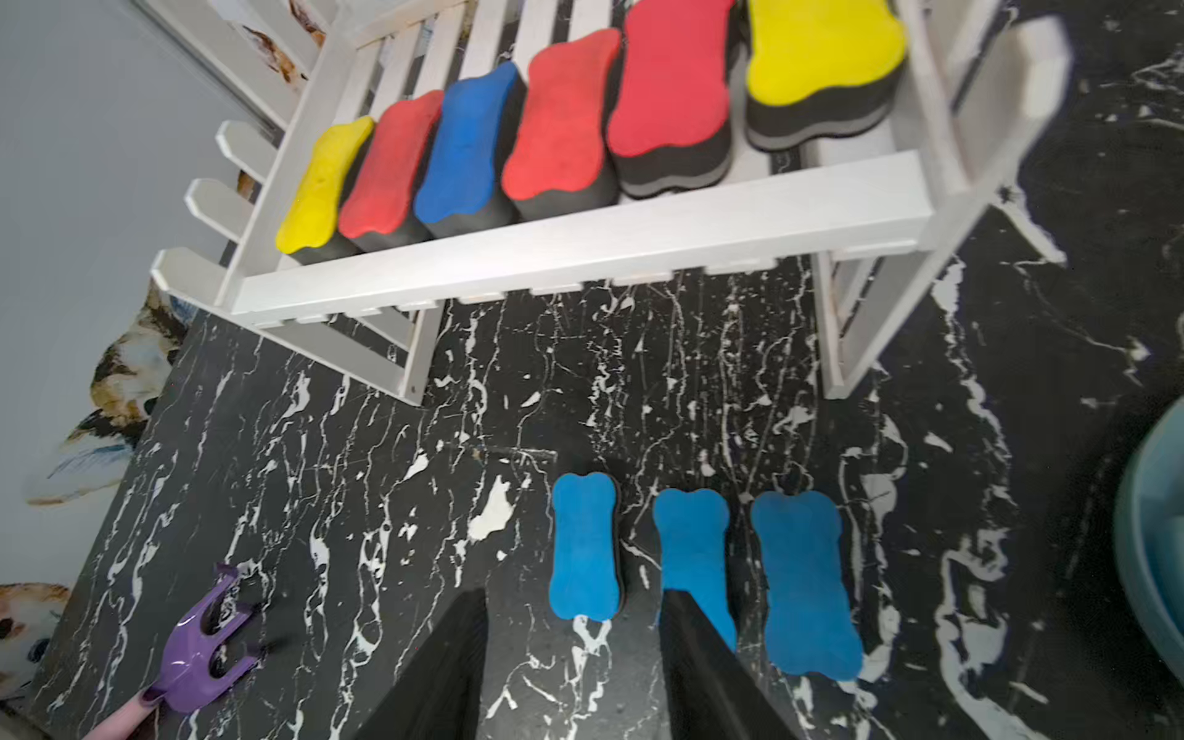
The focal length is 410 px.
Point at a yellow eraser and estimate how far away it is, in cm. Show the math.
Position in the image: (310, 224)
Edges: (299, 249), (353, 122)
Span in pixels = sqrt((353 - 299)^2 + (249 - 122)^2) = 138 px
True span: about 6.6 cm
Depth = focal length * true span / span in pixels = 410 * 6.6 / 138 = 19.6 cm
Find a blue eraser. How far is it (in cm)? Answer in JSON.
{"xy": [811, 641], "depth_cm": 17.8}
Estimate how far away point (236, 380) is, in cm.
42.9
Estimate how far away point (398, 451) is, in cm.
32.0
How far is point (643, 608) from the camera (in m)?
0.22
